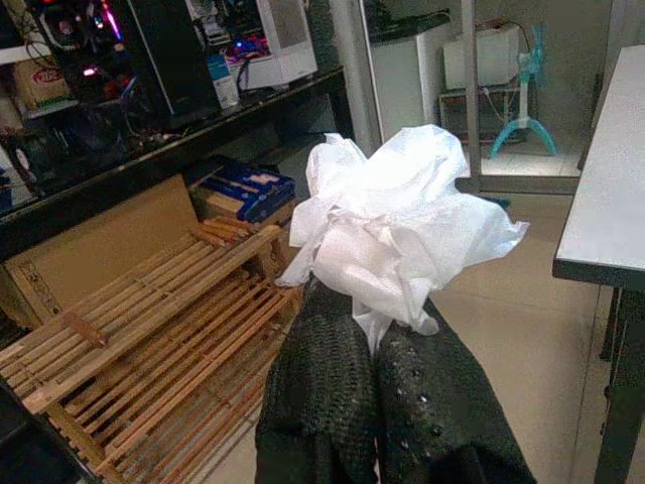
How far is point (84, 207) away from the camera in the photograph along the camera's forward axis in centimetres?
92.0

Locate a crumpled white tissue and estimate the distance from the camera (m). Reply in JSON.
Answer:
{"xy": [397, 228], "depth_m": 0.072}

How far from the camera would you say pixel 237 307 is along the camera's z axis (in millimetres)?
1050

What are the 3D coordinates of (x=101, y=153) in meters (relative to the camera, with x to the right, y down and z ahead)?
(-0.568, -0.224, 1.031)

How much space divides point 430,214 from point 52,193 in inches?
40.01

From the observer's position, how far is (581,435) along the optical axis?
0.817 meters

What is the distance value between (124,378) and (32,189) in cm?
47.8

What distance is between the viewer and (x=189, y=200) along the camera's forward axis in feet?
4.108

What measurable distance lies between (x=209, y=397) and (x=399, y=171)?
1.170 metres

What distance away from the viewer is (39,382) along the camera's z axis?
2.313 ft

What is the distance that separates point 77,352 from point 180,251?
1.079ft

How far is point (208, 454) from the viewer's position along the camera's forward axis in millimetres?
967

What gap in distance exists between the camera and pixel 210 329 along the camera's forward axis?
3.273 feet

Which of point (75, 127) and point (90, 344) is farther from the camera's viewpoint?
point (75, 127)

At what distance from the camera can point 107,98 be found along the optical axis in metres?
1.133

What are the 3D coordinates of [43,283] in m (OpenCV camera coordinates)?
(-0.610, 0.092, 0.879)

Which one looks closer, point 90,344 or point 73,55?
point 90,344

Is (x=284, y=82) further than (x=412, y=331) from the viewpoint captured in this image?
Yes
